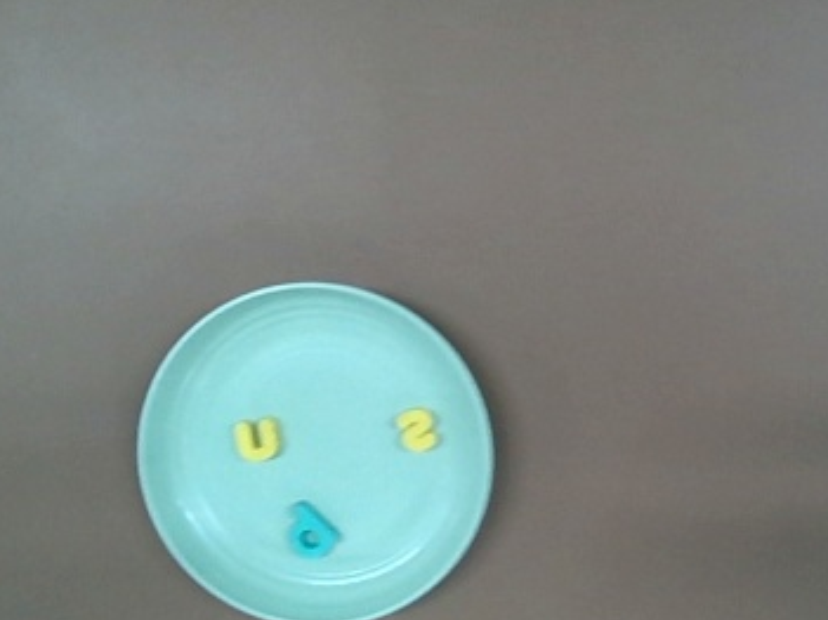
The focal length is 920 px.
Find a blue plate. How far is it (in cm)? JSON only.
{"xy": [314, 427], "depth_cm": 53.1}
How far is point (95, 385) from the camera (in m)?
0.54
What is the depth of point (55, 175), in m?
0.52
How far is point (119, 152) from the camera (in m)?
0.52
